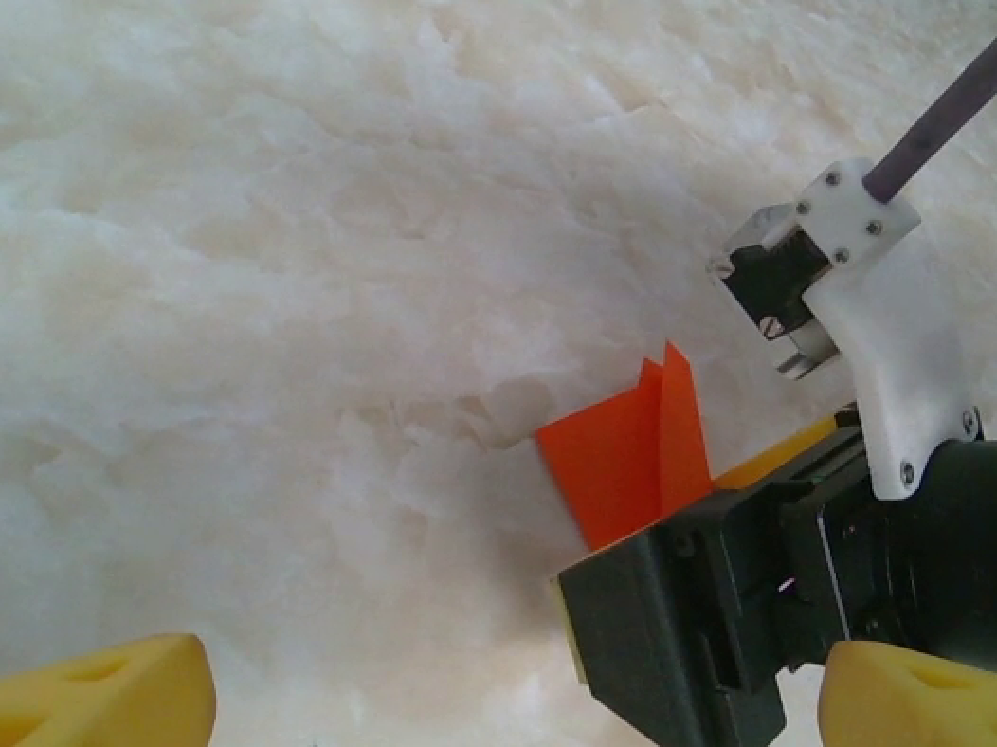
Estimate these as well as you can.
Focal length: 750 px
The orange paper at pixel [626, 459] is at a depth of eleven inches.
For alignment with the orange paper at pixel [626, 459], the direction of travel is right.
